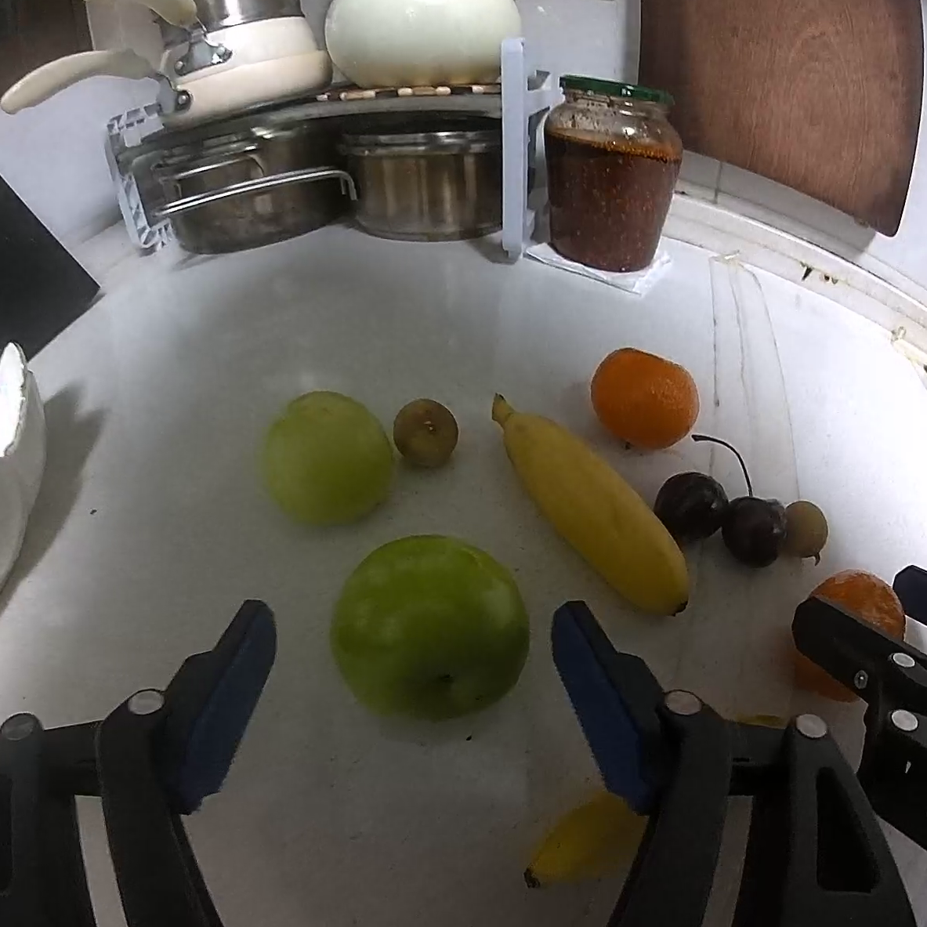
To line the banana at column 577, row 490 up horizontally with the large green apple at column 429, row 624 in the image, which way should it slide, left or right?
A: left B: right
-> A
Is the large green apple at column 429, row 624's center x pixel coordinate less than the banana at column 577, row 490's?
A: yes B: no
-> A
If an ultrasonic sensor beside the lens pinged both, which echo would return first: the banana at column 577, row 490 or the large green apple at column 429, row 624?
A: the banana B: the large green apple
-> B
